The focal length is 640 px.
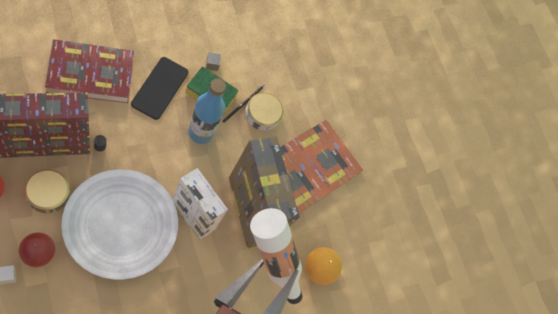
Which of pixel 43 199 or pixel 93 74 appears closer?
pixel 43 199

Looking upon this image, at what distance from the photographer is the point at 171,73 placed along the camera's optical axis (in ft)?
4.810

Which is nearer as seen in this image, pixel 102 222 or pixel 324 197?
pixel 102 222

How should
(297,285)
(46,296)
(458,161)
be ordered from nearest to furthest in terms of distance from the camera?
(297,285)
(46,296)
(458,161)

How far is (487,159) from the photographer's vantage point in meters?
1.616

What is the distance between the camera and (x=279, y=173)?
121.1cm

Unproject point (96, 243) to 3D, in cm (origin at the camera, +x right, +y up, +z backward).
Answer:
(-37.1, -17.5, -129.1)

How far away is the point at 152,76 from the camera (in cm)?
145.1

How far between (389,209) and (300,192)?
0.222 meters

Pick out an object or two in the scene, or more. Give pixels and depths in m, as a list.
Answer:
- box (198,204): 1.214 m
- can (264,111): 1.462 m
- bottle (278,249): 1.027 m
- pen (242,104): 1.486 m

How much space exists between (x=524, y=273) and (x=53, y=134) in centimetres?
111.5

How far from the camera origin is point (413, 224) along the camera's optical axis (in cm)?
149.5

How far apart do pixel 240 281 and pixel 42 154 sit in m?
0.531

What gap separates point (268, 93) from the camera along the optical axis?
1.483 meters

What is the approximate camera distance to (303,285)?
1.375m

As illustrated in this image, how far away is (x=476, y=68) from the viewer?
1713 mm

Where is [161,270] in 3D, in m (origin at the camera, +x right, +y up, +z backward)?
(-0.242, -0.234, -1.309)

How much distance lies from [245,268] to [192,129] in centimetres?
32.0
